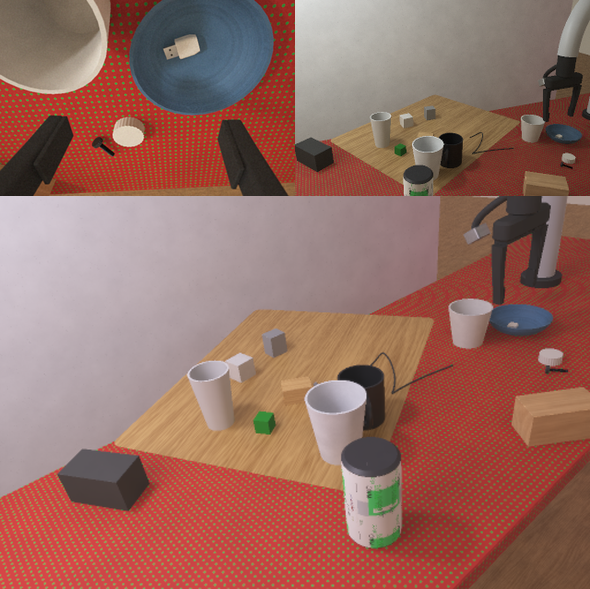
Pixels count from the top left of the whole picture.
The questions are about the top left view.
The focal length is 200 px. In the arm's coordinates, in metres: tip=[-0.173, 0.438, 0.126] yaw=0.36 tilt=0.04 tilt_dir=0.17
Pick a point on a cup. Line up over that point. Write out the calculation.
Cup: pixel (27, 15)
Where the gripper would land: (148, 62)
Offset right in the picture ≈ -0.088 m
Offset up in the picture ≈ 0.046 m
Picture right, in the arm's axes = (cos(yaw), sin(yaw)) = (cos(0.36), sin(0.36)) = (0.936, 0.352)
Picture up, in the arm's axes = (-sin(yaw), cos(yaw)) = (-0.352, 0.936)
Move = offset right × picture right + offset up × picture up = -0.088 × (0.936, 0.352) + 0.046 × (-0.352, 0.936) = (-0.099, 0.012) m
Target = tip + move = (-0.173, 0.438) + (-0.099, 0.012) = (-0.272, 0.450) m
Length of the move = √((-0.099)² + 0.012²) = 0.100 m
Already lined up (within 0.02 m)? 0.100 ≥ 0.02, so no
